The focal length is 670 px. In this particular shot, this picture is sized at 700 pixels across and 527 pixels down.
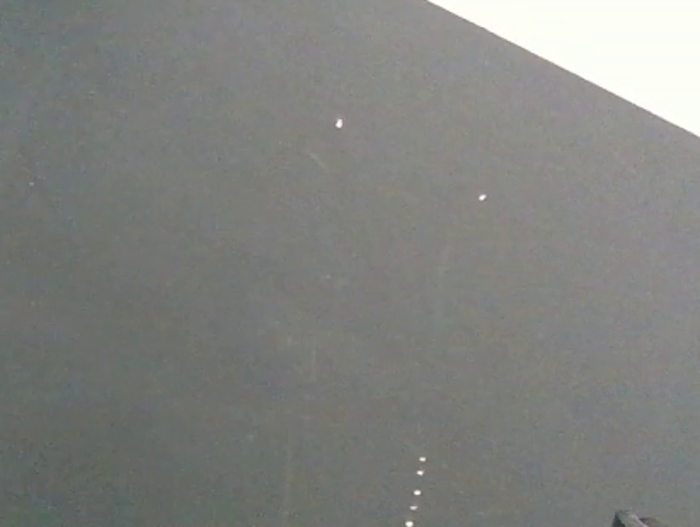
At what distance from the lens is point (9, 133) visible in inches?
10.80

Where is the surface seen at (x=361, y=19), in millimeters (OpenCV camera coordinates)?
(7, -157, 449)

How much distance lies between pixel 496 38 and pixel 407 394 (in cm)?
33.0

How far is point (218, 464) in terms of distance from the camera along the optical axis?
0.216m

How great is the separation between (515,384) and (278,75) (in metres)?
0.207

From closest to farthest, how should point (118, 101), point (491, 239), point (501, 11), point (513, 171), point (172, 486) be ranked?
point (172, 486), point (118, 101), point (491, 239), point (513, 171), point (501, 11)

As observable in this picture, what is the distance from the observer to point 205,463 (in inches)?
8.45

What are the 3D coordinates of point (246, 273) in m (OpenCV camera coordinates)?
(-0.043, 0.004, 0.274)

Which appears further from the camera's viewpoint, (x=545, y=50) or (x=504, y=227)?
(x=545, y=50)

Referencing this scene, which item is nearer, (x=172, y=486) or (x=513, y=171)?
(x=172, y=486)

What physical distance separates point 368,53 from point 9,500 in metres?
0.330

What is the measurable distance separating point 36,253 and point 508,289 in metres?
0.214

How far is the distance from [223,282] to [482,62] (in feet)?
0.943

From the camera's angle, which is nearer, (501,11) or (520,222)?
(520,222)

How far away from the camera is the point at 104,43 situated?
1.100 ft

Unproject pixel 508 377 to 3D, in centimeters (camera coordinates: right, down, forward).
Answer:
(6.8, 5.0, 29.3)

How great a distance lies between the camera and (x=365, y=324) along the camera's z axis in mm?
281

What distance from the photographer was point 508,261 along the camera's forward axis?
0.345 meters

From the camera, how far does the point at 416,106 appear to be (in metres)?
0.405

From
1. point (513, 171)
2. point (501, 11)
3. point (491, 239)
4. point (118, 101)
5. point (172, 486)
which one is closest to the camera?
point (172, 486)

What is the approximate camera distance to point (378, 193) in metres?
0.341

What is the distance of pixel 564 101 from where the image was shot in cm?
48.1

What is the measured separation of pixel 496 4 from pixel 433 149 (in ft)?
0.573
